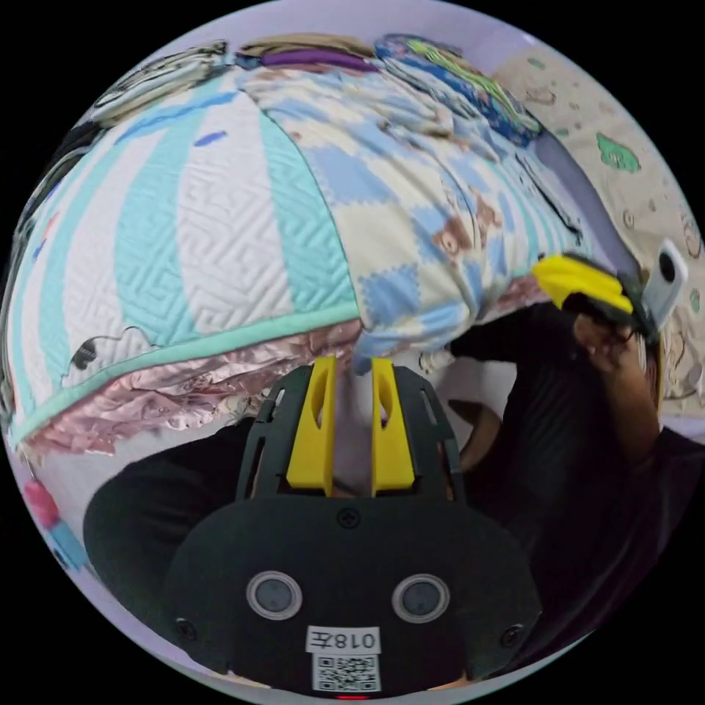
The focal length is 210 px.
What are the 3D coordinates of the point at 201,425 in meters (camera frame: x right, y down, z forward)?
(-0.475, 0.203, 0.511)

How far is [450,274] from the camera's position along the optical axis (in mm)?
188

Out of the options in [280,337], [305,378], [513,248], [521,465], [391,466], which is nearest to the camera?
[391,466]

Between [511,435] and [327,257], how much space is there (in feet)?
1.008

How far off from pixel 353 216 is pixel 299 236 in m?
0.044

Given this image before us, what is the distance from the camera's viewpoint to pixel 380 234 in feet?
0.477

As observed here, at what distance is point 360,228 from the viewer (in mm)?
137

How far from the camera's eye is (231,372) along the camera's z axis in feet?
0.629

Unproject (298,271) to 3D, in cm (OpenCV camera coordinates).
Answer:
(-3.9, -6.0, 13.1)

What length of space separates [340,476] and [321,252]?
0.668 metres

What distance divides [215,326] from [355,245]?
0.376 ft

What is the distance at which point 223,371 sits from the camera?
0.184m

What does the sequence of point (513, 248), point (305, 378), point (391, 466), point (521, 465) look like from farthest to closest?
1. point (513, 248)
2. point (521, 465)
3. point (305, 378)
4. point (391, 466)

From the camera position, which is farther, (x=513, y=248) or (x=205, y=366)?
(x=513, y=248)

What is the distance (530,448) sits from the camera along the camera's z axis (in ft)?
0.609

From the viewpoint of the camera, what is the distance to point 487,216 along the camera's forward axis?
196mm

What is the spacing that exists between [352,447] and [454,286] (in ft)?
1.882

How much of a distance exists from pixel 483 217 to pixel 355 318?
216mm

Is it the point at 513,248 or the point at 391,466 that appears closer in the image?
the point at 391,466

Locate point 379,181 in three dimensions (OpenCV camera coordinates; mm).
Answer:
(19, -147, 134)

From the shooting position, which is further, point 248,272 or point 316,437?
point 248,272

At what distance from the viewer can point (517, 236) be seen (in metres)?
0.226

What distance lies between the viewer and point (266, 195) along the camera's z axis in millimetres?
105
